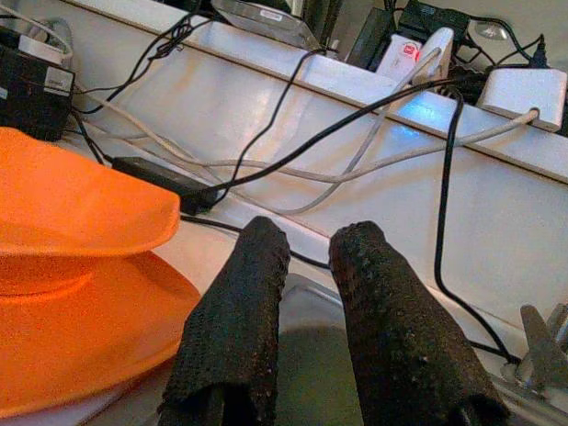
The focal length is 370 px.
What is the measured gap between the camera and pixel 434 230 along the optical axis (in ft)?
1.358

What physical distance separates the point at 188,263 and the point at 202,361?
294 mm

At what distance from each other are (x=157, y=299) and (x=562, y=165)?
1.281 ft

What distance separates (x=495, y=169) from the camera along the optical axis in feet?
1.274

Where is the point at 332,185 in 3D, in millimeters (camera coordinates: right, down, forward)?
(58, -33, 443)

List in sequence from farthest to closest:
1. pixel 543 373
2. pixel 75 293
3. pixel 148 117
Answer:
1. pixel 148 117
2. pixel 543 373
3. pixel 75 293

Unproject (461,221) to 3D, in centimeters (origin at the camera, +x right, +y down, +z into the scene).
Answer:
(19.7, 1.0, 40.4)

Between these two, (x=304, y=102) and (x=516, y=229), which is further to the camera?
(x=304, y=102)

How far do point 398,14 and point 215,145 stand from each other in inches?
11.42

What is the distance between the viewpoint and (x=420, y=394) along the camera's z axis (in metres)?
0.057

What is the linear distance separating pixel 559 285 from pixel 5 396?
46.9 centimetres

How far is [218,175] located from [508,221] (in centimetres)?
35.1

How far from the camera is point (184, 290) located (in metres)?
0.269

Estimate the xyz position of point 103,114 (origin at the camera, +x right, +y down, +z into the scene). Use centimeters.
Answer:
(-27.1, -14.8, 54.6)

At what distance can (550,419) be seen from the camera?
1.031 feet

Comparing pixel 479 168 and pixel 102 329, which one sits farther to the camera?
pixel 479 168

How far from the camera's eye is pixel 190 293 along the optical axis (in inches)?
10.56

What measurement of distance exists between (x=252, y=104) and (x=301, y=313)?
0.278 meters

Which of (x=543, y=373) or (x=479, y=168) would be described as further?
(x=479, y=168)

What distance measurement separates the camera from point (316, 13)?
445 mm

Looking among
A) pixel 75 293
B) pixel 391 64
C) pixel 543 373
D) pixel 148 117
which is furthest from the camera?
pixel 148 117

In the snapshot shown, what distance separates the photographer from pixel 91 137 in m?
0.542

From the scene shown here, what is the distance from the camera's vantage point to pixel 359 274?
0.080 m
